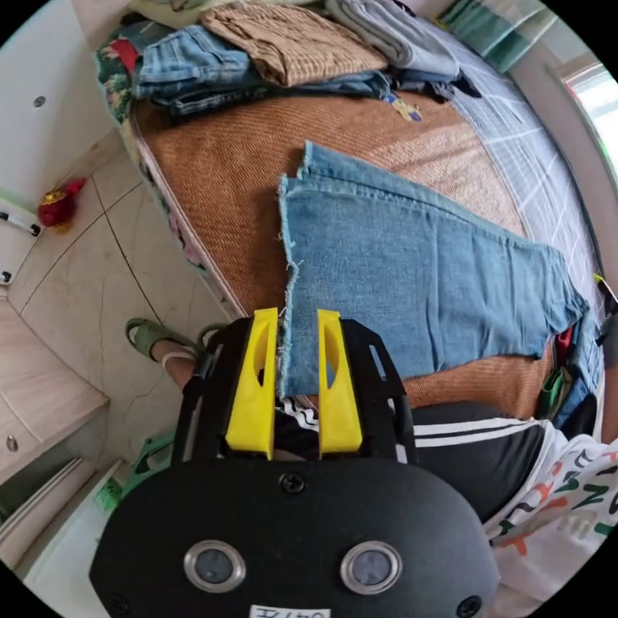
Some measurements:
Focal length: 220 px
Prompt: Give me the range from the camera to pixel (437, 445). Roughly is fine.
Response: 38 cm

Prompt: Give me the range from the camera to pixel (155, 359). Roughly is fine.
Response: 104 cm

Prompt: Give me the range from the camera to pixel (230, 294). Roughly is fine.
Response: 43 cm

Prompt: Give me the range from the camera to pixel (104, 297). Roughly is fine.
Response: 109 cm

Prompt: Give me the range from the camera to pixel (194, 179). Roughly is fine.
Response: 39 cm

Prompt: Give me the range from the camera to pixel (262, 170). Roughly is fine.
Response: 42 cm

